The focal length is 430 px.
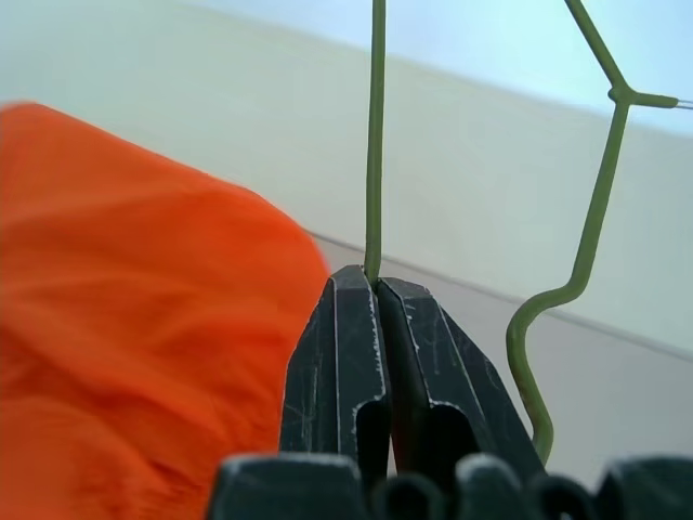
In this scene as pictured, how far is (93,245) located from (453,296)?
0.224 meters

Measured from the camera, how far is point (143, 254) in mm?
233

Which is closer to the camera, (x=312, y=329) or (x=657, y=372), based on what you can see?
(x=312, y=329)

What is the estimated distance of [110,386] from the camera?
0.184m

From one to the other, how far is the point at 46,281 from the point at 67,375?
58 mm

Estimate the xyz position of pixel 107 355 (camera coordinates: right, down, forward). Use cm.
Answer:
(-10.7, 4.5, 19.4)

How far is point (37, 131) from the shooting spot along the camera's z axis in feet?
0.898

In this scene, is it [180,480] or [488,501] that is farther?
[180,480]

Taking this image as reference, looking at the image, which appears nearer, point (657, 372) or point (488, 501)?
point (488, 501)

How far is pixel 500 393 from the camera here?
0.062 m

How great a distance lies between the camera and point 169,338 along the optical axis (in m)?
0.205

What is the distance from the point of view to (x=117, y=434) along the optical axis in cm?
17.2

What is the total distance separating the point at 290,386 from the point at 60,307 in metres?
0.195

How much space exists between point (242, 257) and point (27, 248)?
111 millimetres

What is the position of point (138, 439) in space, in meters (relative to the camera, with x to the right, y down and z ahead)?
(-0.083, 0.074, 0.172)

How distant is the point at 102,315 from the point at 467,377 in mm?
200

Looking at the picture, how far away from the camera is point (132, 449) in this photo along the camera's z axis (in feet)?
0.555

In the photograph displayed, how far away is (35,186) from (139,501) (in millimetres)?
190

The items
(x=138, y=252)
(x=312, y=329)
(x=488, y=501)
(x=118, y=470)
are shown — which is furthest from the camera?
(x=138, y=252)

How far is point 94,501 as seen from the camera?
0.513 ft

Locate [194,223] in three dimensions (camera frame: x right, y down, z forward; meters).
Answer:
(-0.085, -0.020, 0.247)

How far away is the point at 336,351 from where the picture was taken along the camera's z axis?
0.065 m

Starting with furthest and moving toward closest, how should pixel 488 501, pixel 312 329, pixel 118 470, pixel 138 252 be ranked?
1. pixel 138 252
2. pixel 118 470
3. pixel 312 329
4. pixel 488 501
